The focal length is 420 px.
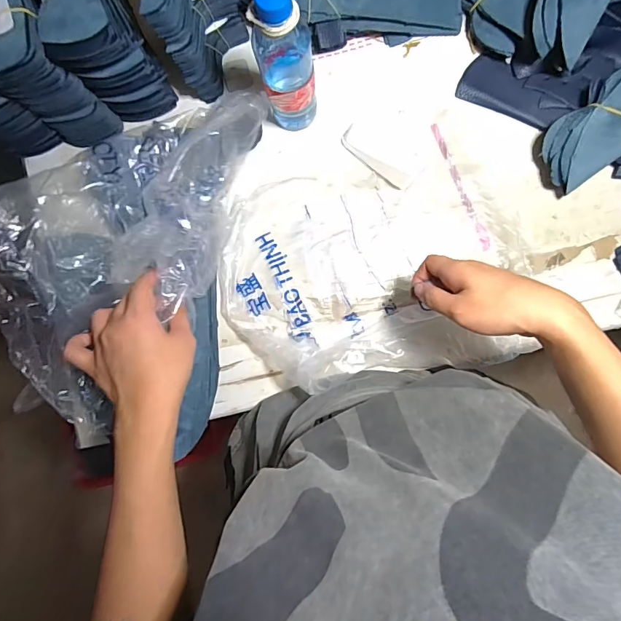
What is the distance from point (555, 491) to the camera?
0.262 metres

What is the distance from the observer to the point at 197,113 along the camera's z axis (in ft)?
1.637

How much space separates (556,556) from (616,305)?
432 millimetres

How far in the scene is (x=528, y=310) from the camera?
33.7 centimetres

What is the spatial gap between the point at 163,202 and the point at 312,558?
358mm

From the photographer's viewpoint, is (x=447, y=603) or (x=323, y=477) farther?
(x=323, y=477)

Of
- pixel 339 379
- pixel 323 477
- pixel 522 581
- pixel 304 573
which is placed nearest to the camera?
pixel 522 581

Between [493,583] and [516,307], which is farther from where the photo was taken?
[516,307]

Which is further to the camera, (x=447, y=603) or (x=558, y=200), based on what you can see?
(x=558, y=200)

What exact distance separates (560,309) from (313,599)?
0.270 metres

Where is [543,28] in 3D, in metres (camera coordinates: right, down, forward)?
(0.267, -0.323, 0.444)

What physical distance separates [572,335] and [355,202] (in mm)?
302

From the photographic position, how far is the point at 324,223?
0.546m

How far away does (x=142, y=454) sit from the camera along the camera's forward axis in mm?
370

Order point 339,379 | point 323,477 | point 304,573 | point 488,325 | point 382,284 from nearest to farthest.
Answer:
point 304,573
point 323,477
point 488,325
point 339,379
point 382,284

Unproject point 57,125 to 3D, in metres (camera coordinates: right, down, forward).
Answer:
(-0.318, -0.237, 0.519)

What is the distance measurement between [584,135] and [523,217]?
0.112m

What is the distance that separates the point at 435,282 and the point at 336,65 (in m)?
0.340

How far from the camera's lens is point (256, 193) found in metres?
0.542

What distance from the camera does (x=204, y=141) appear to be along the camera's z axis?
46.0 cm

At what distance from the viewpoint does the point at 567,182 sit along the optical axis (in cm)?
48.7

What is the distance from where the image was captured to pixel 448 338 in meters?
0.529

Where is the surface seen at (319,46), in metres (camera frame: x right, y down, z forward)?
(0.012, -0.341, 0.510)
